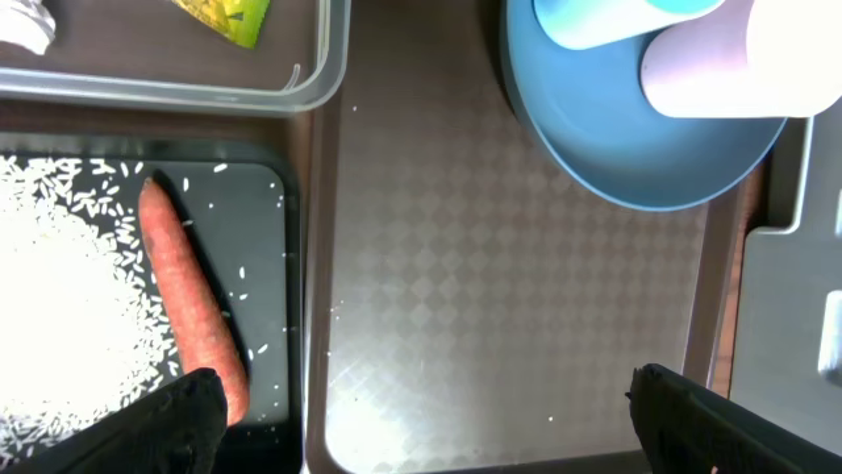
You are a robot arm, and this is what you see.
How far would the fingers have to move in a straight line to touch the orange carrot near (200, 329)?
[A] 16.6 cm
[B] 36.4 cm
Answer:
[A] 16.6 cm
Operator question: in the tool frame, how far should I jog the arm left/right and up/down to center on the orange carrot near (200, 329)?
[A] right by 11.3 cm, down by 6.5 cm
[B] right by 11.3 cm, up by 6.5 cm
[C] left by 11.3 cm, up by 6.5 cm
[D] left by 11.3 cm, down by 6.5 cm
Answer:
[D] left by 11.3 cm, down by 6.5 cm
